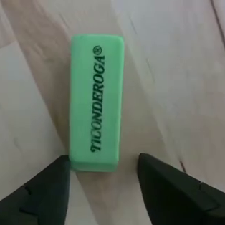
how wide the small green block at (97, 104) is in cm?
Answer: 1.9 cm
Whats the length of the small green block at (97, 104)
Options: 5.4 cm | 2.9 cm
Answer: 5.4 cm
